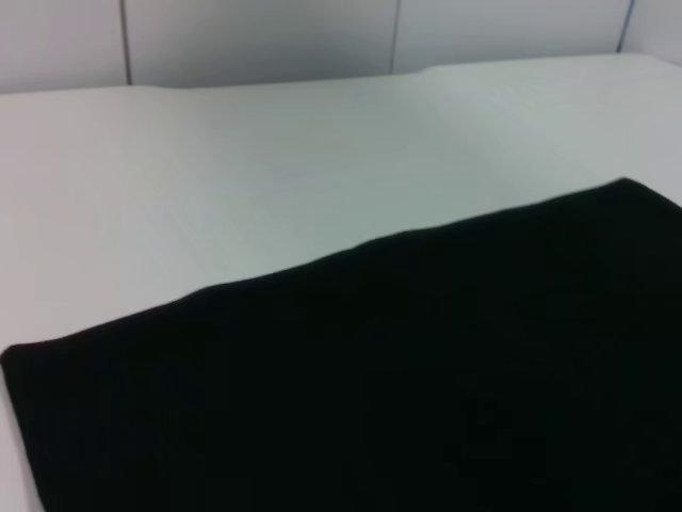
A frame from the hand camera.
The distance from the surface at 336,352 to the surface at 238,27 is 51.8 cm.
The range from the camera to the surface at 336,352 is 36.3 cm.
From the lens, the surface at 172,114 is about 65.9 cm away.
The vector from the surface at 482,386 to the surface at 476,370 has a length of 1.2 cm.
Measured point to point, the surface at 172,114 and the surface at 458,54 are 42.1 cm apart.
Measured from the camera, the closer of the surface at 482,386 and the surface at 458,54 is the surface at 482,386.
